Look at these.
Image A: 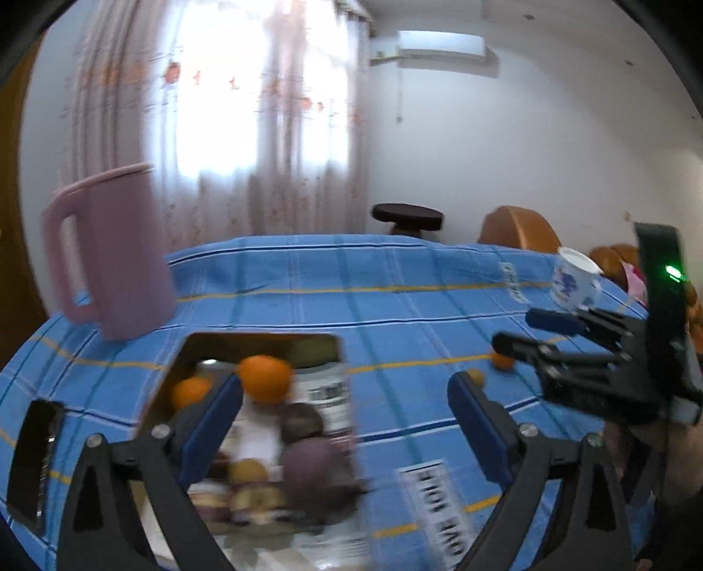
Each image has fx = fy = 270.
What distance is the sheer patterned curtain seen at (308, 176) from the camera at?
1.63 m

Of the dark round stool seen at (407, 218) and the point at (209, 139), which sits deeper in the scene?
the dark round stool seen at (407, 218)

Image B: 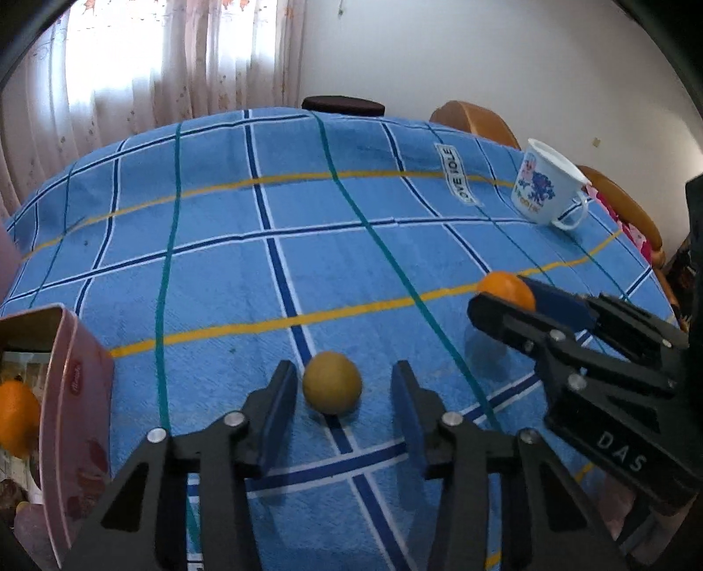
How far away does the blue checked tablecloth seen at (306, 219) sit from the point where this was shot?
0.20 m

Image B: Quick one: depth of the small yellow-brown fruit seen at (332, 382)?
0.11 m

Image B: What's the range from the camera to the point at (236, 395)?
0.11 m

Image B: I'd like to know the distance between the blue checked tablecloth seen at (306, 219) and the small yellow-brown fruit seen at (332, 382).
0.14 m

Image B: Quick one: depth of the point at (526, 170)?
0.26 m

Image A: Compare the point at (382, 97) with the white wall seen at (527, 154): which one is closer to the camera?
the white wall seen at (527, 154)

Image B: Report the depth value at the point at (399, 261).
0.19 m

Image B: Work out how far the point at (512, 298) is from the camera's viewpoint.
0.11 m

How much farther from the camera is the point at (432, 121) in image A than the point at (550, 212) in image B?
1.73 m

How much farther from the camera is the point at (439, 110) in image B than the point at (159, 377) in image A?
1.15 m

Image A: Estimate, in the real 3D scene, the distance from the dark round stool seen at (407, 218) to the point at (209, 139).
1.53 m

